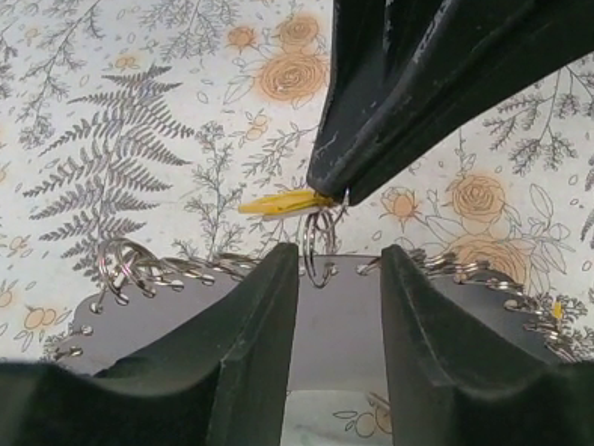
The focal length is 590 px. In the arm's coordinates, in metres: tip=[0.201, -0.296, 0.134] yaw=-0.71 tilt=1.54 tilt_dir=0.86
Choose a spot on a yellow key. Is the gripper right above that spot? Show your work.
Yellow key: pixel (302, 199)
Where the gripper would land: (384, 401)
Offset right in the picture ~ -0.009 m
Offset up in the picture ~ 0.018 m
Picture right, in the arm's axes = (cos(yaw), sin(yaw)) = (cos(-0.71), sin(-0.71)) = (0.758, -0.652)
Picture up, in the arm's axes = (-sin(yaw), cos(yaw)) = (0.652, 0.758)
Move = offset right * picture right + offset up * picture up = -0.009 * (0.758, -0.652) + 0.018 * (0.652, 0.758) = (0.005, 0.020) m
Goal = tip + move = (0.201, -0.296) + (0.005, 0.020) = (0.206, -0.276) m
Distance to move = sqrt(0.005**2 + 0.020**2) = 0.021 m
Lined up (within 0.02 m)? 0.021 >= 0.02, so no
